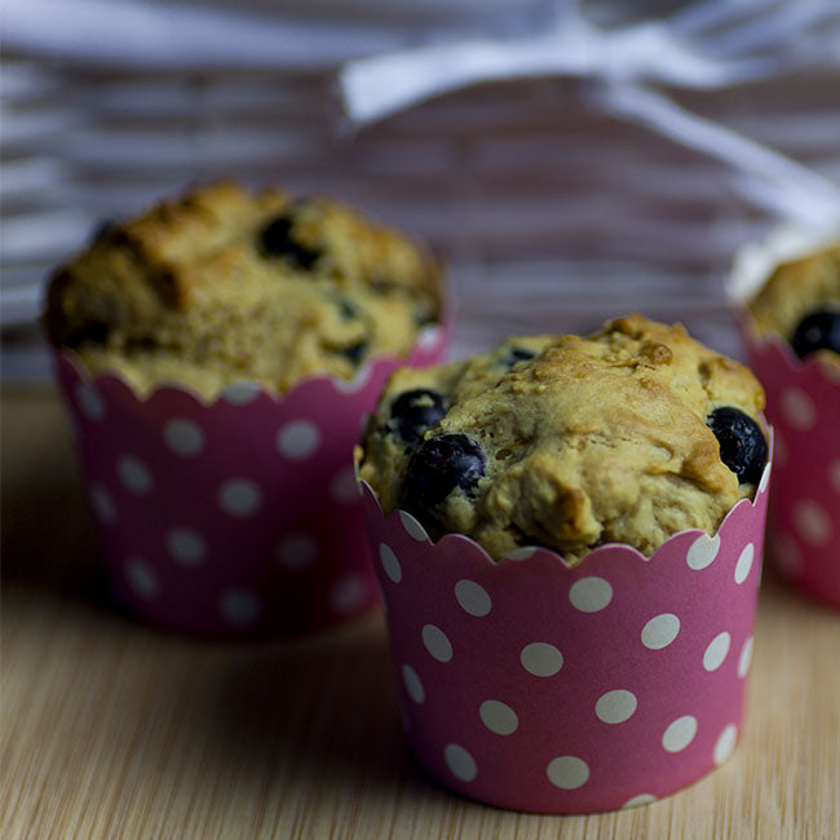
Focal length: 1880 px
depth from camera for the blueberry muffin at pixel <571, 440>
The blueberry muffin at pixel <571, 440> lies at roughly 28 cm from the camera.
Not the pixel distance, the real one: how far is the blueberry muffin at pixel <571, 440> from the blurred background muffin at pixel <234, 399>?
The blueberry muffin at pixel <571, 440> and the blurred background muffin at pixel <234, 399> are 7 cm apart.
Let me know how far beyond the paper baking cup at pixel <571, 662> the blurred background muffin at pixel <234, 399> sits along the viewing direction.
How much farther the blurred background muffin at pixel <234, 399> is than the paper baking cup at pixel <571, 662> from the camera: 4 cm.
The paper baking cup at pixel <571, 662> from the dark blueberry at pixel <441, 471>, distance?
The real-world distance between the paper baking cup at pixel <571, 662> and the dark blueberry at pixel <441, 471> is approximately 3 cm.
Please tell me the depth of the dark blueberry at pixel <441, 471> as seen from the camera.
The scene depth at the dark blueberry at pixel <441, 471> is 28 cm.
